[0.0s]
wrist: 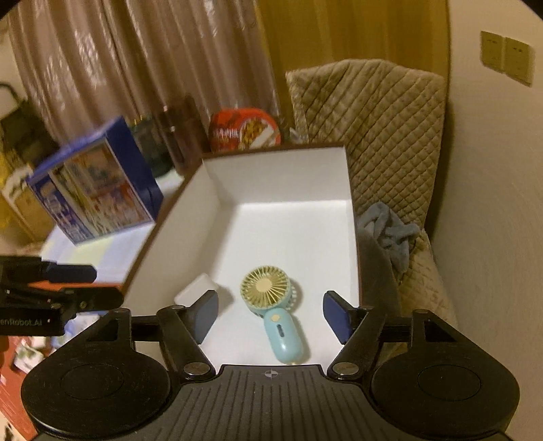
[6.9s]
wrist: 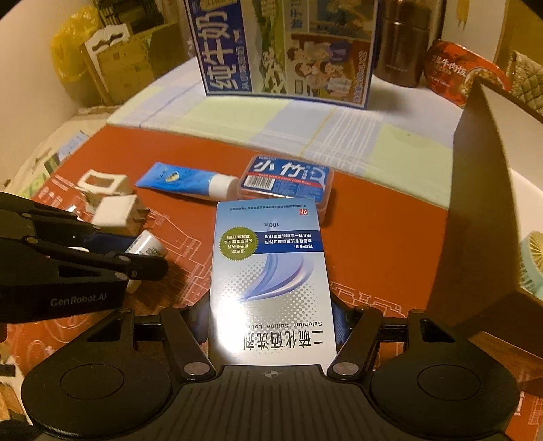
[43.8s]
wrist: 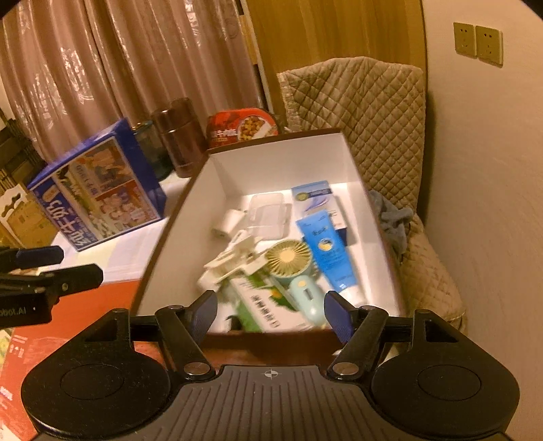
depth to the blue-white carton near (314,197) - 389 mm
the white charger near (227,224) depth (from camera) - 416 mm
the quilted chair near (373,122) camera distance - 608 mm
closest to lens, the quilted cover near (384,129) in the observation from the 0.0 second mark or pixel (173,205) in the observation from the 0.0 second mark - Pixel (173,205) in the observation from the 0.0 second mark
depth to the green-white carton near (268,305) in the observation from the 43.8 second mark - 275 mm
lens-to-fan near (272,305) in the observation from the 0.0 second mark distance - 291 mm
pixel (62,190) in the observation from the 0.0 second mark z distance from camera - 405 mm
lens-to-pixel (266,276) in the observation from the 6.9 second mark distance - 116 mm
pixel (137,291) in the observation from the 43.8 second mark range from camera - 234 mm
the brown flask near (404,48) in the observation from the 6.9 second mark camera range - 336 mm
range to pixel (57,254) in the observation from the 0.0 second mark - 518 mm
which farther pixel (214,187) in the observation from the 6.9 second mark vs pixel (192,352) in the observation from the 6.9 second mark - Pixel (214,187) in the observation from the 6.9 second mark
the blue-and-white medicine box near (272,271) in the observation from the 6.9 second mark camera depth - 117 mm
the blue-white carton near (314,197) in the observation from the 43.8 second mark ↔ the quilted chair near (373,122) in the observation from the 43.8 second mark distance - 394 mm
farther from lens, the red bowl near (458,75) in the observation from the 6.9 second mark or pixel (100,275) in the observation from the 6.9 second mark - The red bowl near (458,75) in the observation from the 6.9 second mark
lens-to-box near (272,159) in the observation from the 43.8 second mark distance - 442 mm
